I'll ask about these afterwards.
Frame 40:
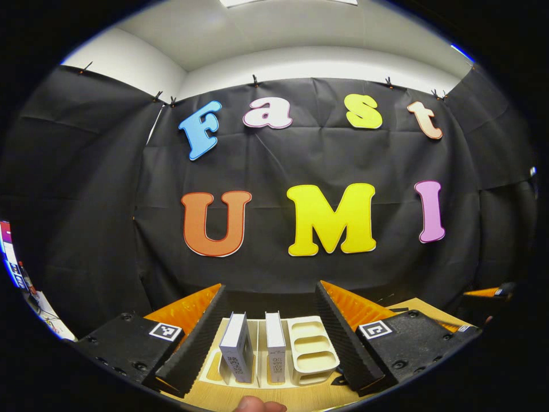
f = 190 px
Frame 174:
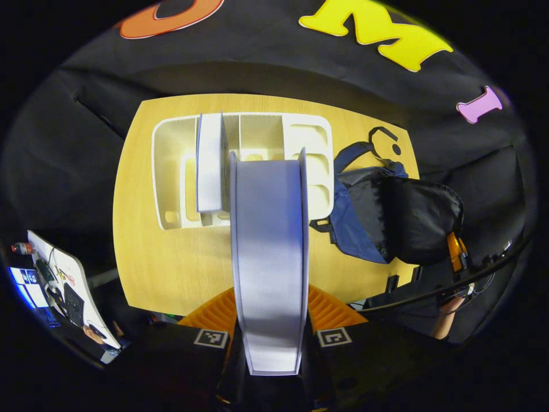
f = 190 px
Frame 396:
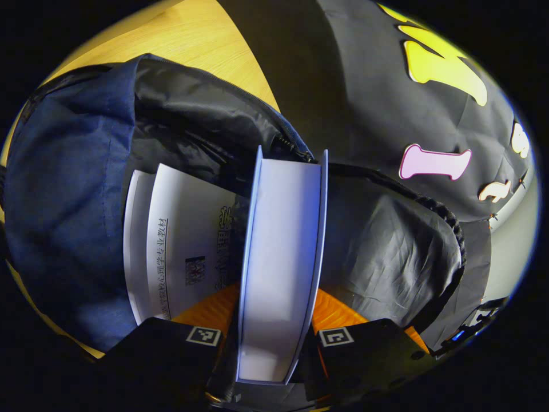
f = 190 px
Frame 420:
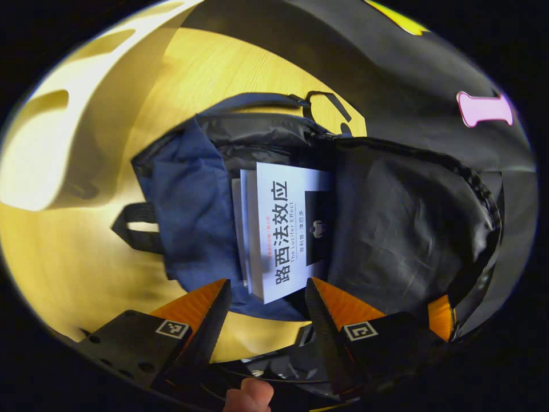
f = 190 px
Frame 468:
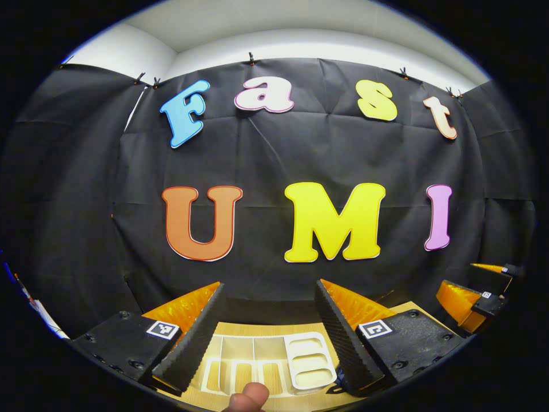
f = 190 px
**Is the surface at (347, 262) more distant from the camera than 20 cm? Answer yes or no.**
Yes.

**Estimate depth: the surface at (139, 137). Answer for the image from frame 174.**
I'd estimate 37.5 cm.

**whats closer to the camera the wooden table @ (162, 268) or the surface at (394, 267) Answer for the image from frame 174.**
The wooden table @ (162, 268) is closer to the camera.

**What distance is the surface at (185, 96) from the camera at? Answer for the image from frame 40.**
It's roughly 81.6 cm from the lens.

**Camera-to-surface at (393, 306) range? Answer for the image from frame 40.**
It's 56.2 cm away.

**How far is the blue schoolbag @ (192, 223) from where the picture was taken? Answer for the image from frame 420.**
Estimated at 18.2 cm.

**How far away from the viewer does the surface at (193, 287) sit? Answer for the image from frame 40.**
It's roughly 60.8 cm from the lens.

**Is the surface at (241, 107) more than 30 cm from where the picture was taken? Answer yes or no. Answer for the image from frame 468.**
Yes.

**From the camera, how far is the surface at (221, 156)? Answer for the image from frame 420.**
The depth is 19.9 cm.

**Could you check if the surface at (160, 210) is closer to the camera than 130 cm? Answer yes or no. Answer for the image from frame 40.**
Yes.

